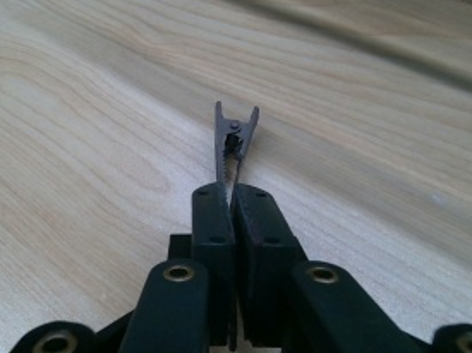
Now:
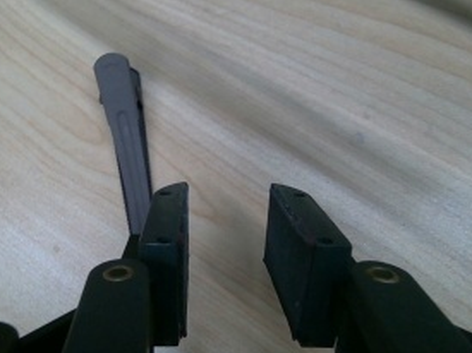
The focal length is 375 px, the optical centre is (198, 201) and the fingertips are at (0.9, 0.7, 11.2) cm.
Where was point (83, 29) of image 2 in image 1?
[153, 96]
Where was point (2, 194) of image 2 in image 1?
[50, 236]
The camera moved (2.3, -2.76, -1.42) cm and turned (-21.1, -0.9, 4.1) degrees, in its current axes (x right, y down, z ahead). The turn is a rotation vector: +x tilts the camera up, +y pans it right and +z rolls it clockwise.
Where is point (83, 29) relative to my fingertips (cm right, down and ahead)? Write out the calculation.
Same point in image 1: (153, 96)
Lens distortion: small
With the camera's turn undone = (153, 96) rotated by (21.1, 0.9, -4.1) degrees = (136, -74)
Parallax in y = -74 − 29 = -103 px
Pixels from centre = -74 − 201 = -275 px
Depth = (focal length × move down − pixels from centre × move ahead) / parallax = (375 × (-2.76) − (-275) × (-1.42)) / (-103) = (-1035 − 390.5) / (-103) = -1425.5 / (-103) = 13.8 cm
Right of the camera = (x − centre x) × depth / focal length = (83 − 198) × 13.8 / 375 = -4.2 cm
Down from the camera = (y − centre y) × depth / focal length = (29 − 201) × 13.8 / 375 = -6.3 cm
From the fingertips = (right, down, depth) − fingertips = (-4.2, -6.3, 13.8) − (0.9, 0.7, 11.2) = (-5.1, -7.0, 2.6) cm
Is that point where the fingertips would close? no
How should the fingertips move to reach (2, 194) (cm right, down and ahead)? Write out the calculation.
Same point in image 1: (50, 236)
Lens distortion: small
With the camera's turn undone = (50, 236) rotated by (21.1, 0.9, -4.1) degrees = (51, 106)
Parallax in y = 106 − 194 = -88 px
Pixels from centre = 106 − 201 = -95 px
Depth = (focal length × move down − pixels from centre × move ahead) / parallax = (375 × (-2.76) − (-95) × (-1.42)) / (-88) = (-1035 − 134.9) / (-88) = -1169.9 / (-88) = 13.3 cm
Right of the camera = (x − centre x) × depth / focal length = (2 − 198) × 13.3 / 375 = -7.0 cm
Down from the camera = (y − centre y) × depth / focal length = (194 − 201) × 13.3 / 375 = -0.2 cm
From the fingertips = (right, down, depth) − fingertips = (-7.0, -0.2, 13.3) − (0.9, 0.7, 11.2) = (-7.9, -0.9, 2.1) cm
Is that point where the fingertips would close? no
